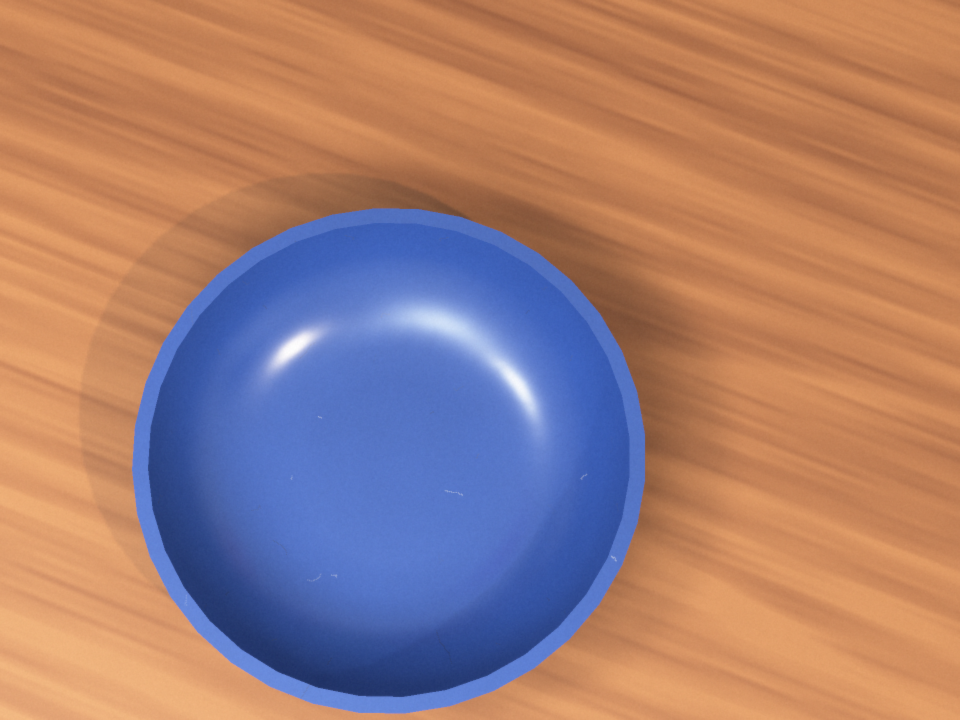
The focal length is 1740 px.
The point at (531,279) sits 34 cm from the camera.
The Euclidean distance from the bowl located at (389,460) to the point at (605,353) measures 5 cm.
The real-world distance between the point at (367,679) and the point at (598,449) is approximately 6 cm.
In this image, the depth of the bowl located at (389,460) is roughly 35 cm.
